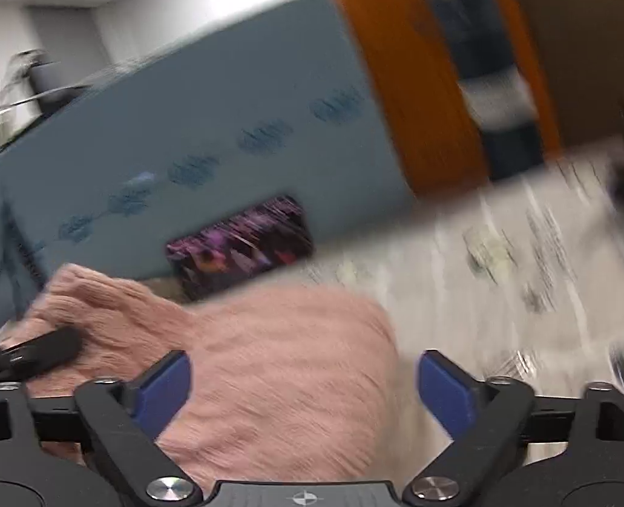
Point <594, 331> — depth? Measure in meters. around 0.189 meters
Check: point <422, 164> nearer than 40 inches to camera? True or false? true
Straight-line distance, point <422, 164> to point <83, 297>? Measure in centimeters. around 39.7 centimeters
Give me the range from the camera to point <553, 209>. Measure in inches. around 13.6 inches
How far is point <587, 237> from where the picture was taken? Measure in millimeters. around 261 millimeters
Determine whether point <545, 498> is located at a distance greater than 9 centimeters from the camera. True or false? false
